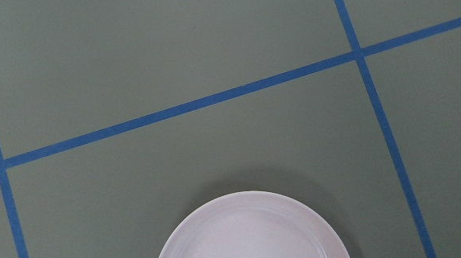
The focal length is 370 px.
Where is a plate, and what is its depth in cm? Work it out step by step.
Pixel: (250, 239)
Opposite edges: (168, 239), (340, 239)
Size in the image = 340 - 168 = 172 px
Physical size ~ 17.1 cm
Depth = focal length * physical size / size in the image = 370 * 17.1 / 172 = 36.8 cm
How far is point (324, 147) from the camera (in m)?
0.405
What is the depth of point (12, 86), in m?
0.405
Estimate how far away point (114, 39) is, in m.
0.412
